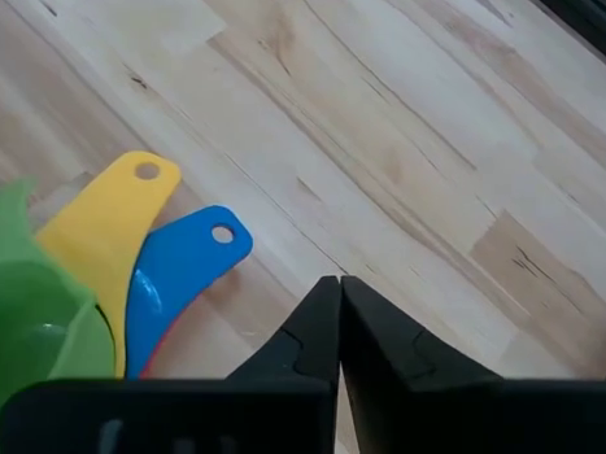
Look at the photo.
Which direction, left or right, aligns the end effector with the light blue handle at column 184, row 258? left
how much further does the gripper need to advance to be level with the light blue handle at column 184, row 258 0.063 m
